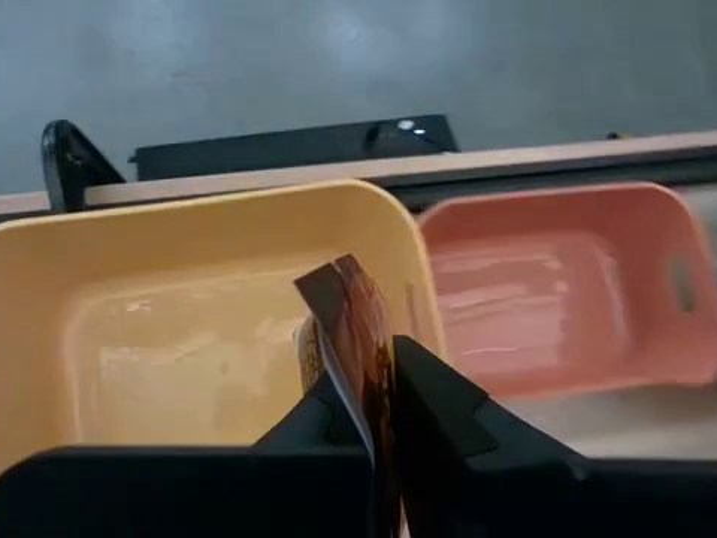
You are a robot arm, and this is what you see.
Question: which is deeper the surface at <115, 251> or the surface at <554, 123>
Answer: The surface at <554, 123>.

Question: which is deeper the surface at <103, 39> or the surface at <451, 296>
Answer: The surface at <103, 39>.

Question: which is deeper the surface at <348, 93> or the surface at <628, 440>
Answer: The surface at <348, 93>.

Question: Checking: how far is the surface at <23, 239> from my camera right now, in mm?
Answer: ~213 mm.

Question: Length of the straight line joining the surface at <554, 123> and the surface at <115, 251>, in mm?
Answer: ~1359 mm.

